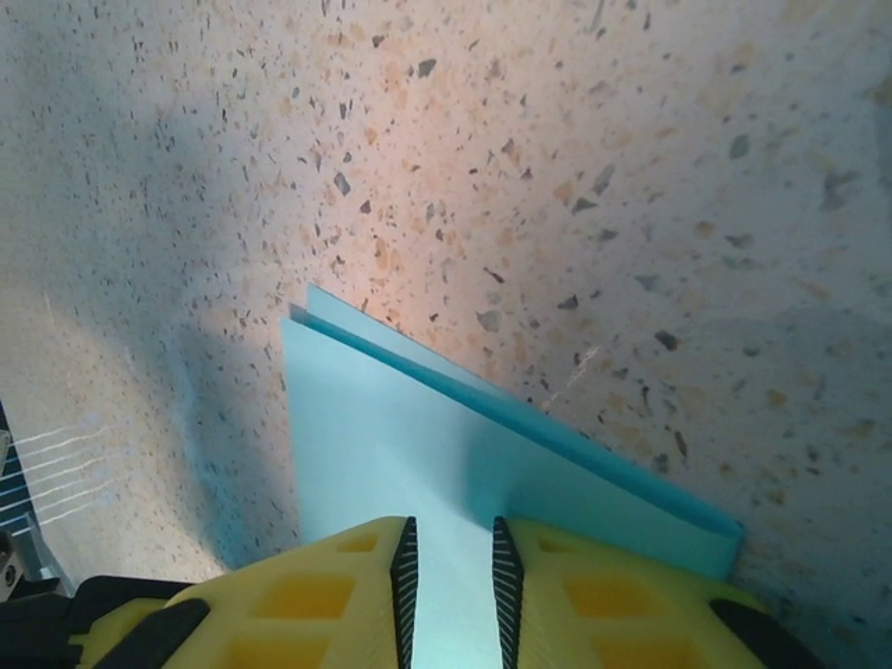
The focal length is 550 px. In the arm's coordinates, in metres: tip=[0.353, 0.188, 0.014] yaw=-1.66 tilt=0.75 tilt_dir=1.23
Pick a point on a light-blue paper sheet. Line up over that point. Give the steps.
Light-blue paper sheet: pixel (400, 432)
Spot straight below the gripper: (481, 524)
Error right in the picture ≈ -0.020 m
Error up in the picture ≈ 0.012 m
Picture right, in the arm's axes = (cos(yaw), sin(yaw)) = (cos(-1.66), sin(-1.66)) = (-0.089, -0.996)
Picture up, in the arm's axes = (-sin(yaw), cos(yaw)) = (0.996, -0.089)
Move = error right · picture right + error up · picture up = -0.020 · (-0.089, -0.996) + 0.012 · (0.996, -0.089) = (0.014, 0.019) m
New position = tip + move = (0.353, 0.188) + (0.014, 0.019) = (0.367, 0.207) m
Distance to move = √(0.014² + 0.019²) = 0.024 m
Lined up before moving (within 0.02 m)? 0.024 ≥ 0.02, so no
